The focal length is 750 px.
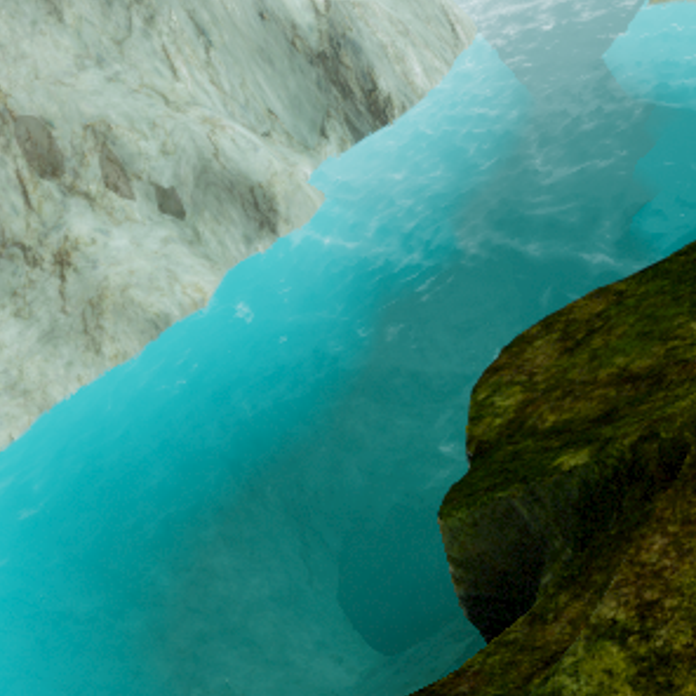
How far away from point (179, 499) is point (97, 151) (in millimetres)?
12755

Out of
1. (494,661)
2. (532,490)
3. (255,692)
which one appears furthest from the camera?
(255,692)

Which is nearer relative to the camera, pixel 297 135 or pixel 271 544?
pixel 271 544

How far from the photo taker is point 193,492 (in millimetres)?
22017

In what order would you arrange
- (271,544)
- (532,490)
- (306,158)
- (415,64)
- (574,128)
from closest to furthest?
(532,490) < (271,544) < (306,158) < (415,64) < (574,128)

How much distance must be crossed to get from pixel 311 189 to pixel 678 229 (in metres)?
11.9

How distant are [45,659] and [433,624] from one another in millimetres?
9729

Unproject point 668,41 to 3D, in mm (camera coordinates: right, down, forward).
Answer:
(11807, -11681, 30463)

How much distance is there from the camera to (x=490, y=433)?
22.5ft

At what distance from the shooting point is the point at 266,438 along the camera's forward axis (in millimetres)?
23372

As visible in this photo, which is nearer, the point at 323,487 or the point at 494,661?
the point at 494,661

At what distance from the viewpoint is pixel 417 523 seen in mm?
21719

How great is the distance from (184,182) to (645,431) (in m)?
23.6

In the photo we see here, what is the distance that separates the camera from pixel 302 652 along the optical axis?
2004cm

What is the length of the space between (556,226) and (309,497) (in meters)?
18.9

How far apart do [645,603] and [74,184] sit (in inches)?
1015

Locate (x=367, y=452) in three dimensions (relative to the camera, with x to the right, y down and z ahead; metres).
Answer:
(0.45, 3.16, 23.60)

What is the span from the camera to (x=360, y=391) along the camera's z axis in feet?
83.6

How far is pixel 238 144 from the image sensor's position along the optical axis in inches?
1076

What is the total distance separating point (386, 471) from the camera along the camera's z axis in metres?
22.8

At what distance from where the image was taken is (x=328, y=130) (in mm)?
32163

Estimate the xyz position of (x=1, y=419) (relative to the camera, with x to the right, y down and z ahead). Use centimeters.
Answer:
(-1040, 211, 2118)

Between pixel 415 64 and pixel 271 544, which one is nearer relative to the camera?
pixel 271 544
